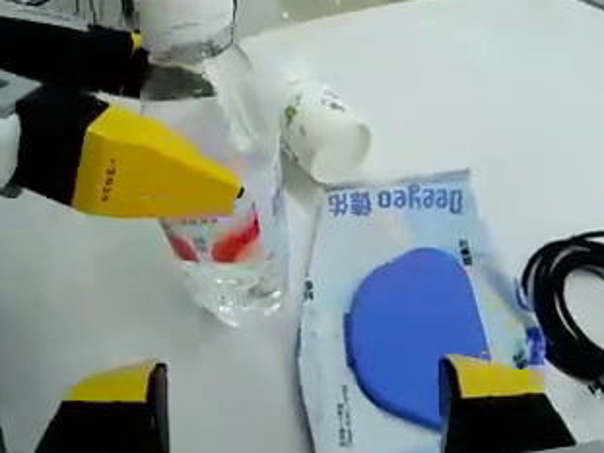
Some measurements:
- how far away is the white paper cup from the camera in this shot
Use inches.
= 10.5
